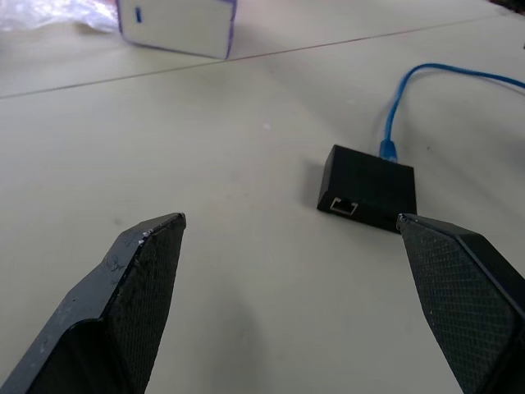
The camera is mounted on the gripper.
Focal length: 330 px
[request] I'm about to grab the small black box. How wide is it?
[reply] 0.052 m.
